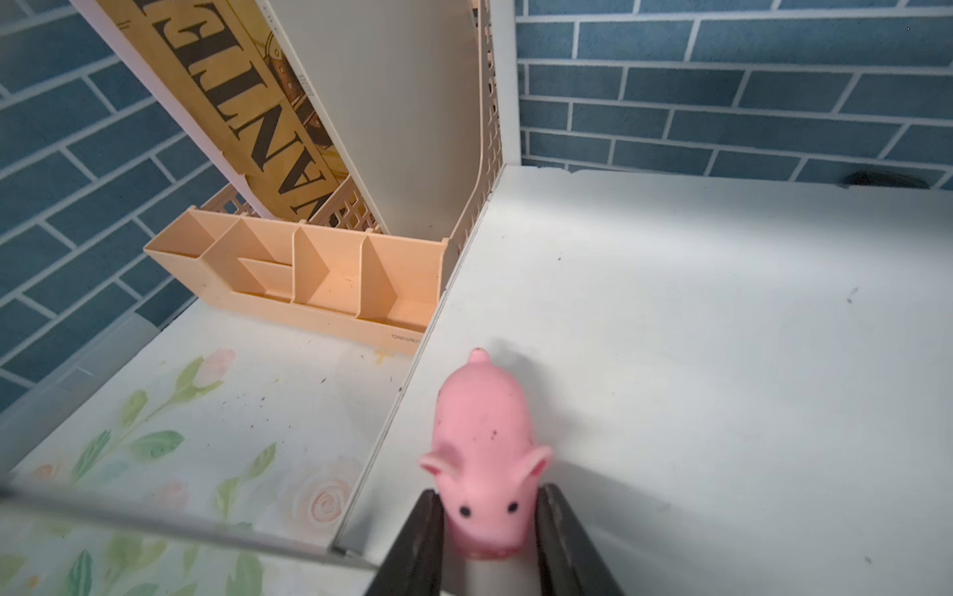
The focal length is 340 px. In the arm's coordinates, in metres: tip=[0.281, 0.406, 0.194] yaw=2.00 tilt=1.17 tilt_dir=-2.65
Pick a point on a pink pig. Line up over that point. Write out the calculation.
Pink pig: pixel (482, 428)
Going straight down, the gripper lands at: (482, 499)
Gap right in the image ≈ 0.003 m
Gap up in the image ≈ 0.010 m
Image right, in the arm's axes = (cos(yaw), sin(yaw)) = (cos(2.00), sin(2.00)) = (-0.416, 0.909)
Image up, in the arm's axes = (-sin(yaw), cos(yaw)) = (-0.909, -0.416)
Move = gap right * image right + gap up * image up = 0.003 * (-0.416, 0.909) + 0.010 * (-0.909, -0.416) = (-0.010, -0.001) m
Goal = tip + move = (0.281, 0.406) + (-0.010, -0.001) = (0.271, 0.405) m
Distance to move = sqrt((-0.010)^2 + (-0.001)^2) = 0.010 m
Lined up before moving (within 0.02 m)? 0.010 < 0.02, so yes
